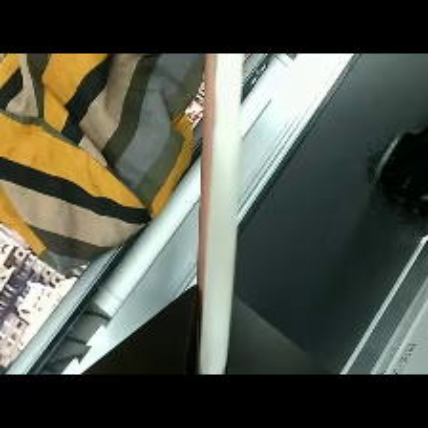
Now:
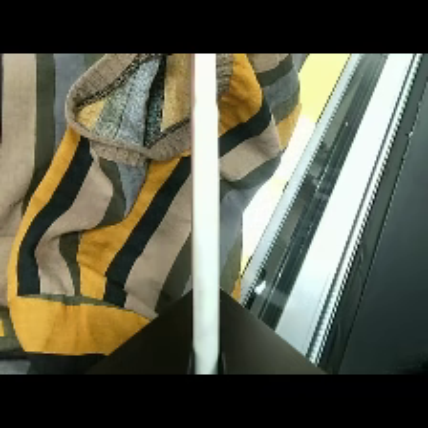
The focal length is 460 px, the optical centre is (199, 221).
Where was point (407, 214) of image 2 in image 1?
out of view
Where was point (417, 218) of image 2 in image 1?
out of view
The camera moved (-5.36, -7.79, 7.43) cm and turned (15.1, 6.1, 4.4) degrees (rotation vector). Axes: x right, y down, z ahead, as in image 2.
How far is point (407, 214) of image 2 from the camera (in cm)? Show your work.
Match in image 1: out of view, so can't triangulate
Depth by eye ≈ 40.4 cm
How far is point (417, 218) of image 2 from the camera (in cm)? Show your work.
Match in image 1: out of view, so can't triangulate
Depth by eye ≈ 40.4 cm
